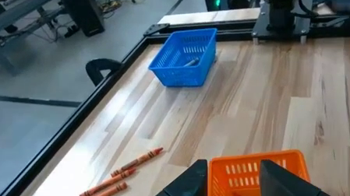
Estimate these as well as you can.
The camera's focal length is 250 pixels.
distance from camera to the orange basket at 252,191	13.2 inches
TCP vertical move in camera frame for the orange basket at 252,191	down
the orange basket at 252,191 L-R distance from jaws	1.6 inches right
